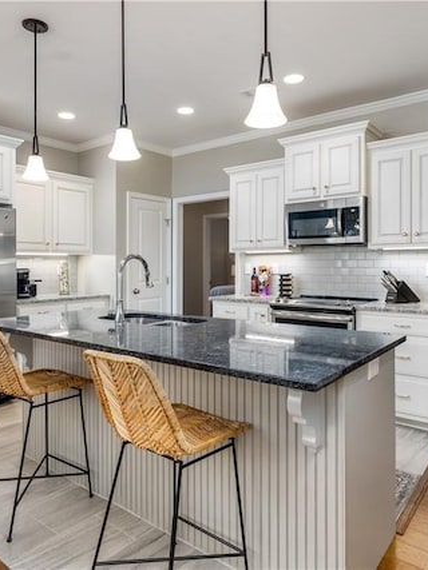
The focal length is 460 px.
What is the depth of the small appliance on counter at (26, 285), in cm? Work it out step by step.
Edge pixels: (25, 268), (26, 298)
Physical size ≈ 31.8 cm
Apparent size = √((26 − 25)² + (298 − 268)²) = 30 px
Depth = focal length × physical size / apparent size = 460 × 31.8 / 30 = 487.6 cm
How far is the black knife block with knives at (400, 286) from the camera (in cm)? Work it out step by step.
Edge pixels: (381, 276), (419, 302)
Physical size ≈ 39.4 cm
Apparent size = √((419 − 381)² + (302 − 276)²) = 46 px
Depth = focal length × physical size / apparent size = 460 × 39.4 / 46 = 394.0 cm
